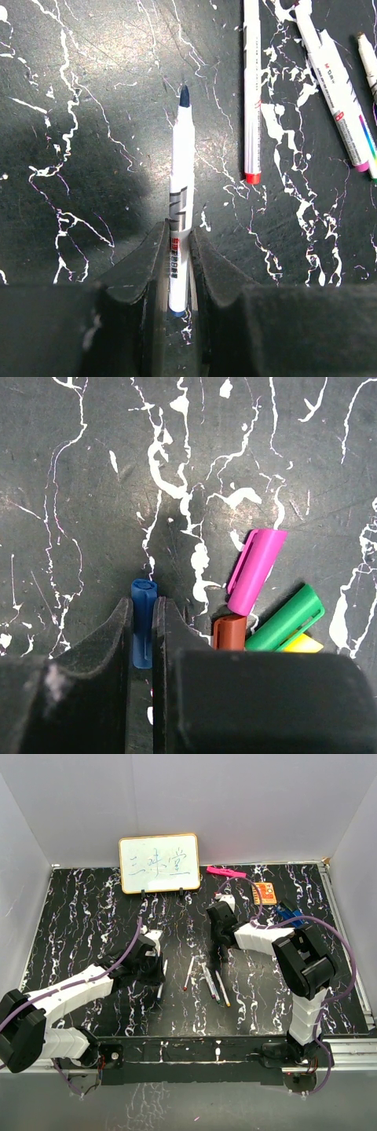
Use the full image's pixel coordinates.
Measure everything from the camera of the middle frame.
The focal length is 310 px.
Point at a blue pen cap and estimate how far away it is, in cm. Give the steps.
Location: (144, 593)
Endpoints: (144, 579), (144, 669)
Apparent size = 669 − 579 = 90 px
Physical size ≈ 4.4 cm
Distance from the camera = focal length × physical size ÷ apparent size = 310 × 4.4 ÷ 90 = 15.2 cm
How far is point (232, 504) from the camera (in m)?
0.143
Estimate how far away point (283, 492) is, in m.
0.141
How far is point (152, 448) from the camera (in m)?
0.142
